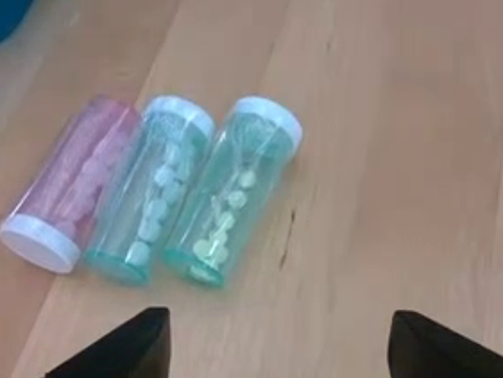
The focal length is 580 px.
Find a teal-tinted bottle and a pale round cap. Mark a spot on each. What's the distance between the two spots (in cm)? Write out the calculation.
Teal-tinted bottle: at (256, 144), depth ~ 19.8 cm
Pale round cap: at (34, 240), depth ~ 18.6 cm
Offset in the image plane ~ 7.9 cm
Depth offset = 19.8 - 18.6 = 1.2 cm
Distance = sqrt(offset in the image plane**2 + depth offset**2) = sqrt(7.9**2 + 1.2**2) = 8.0 cm
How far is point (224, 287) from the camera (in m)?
0.198
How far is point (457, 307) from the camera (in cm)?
18.7
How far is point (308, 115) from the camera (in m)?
0.228
